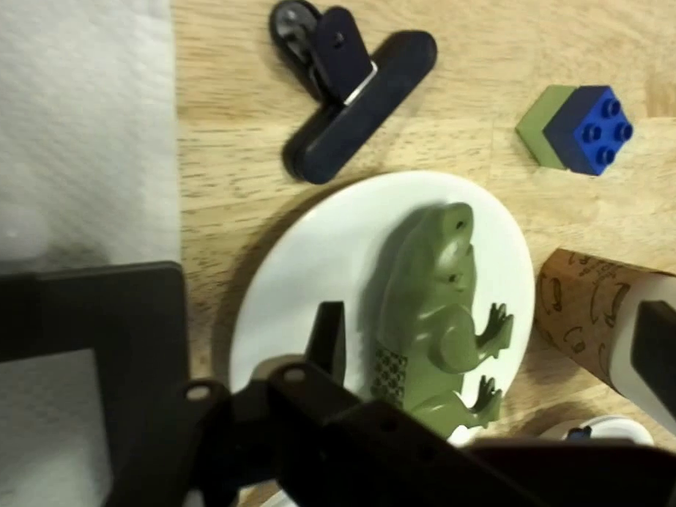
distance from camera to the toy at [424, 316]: 235 millimeters.
